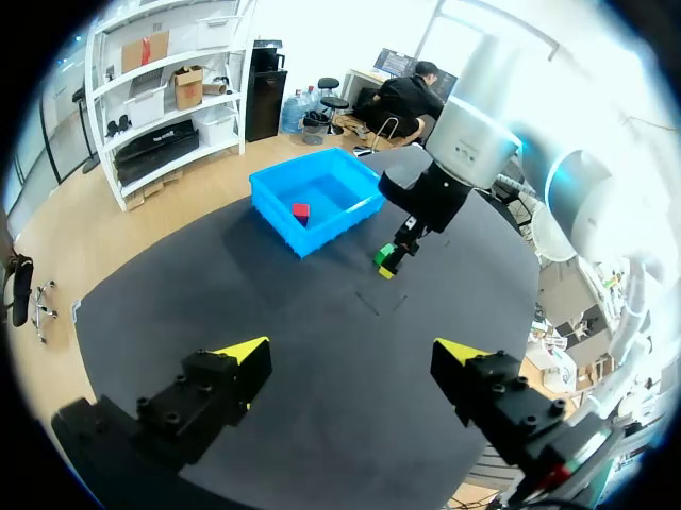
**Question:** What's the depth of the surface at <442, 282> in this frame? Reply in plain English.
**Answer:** From where the picture was taken, the surface at <442, 282> is about 42.3 cm away.

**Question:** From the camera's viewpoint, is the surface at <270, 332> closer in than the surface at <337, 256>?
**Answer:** yes

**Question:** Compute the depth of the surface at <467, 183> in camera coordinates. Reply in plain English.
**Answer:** The estimated depth of the surface at <467, 183> from the camera is 21.5 cm.

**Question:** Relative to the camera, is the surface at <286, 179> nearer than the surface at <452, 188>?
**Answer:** no

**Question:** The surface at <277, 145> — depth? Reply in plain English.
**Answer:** The surface at <277, 145> appears at a camera distance of 176.3 cm.

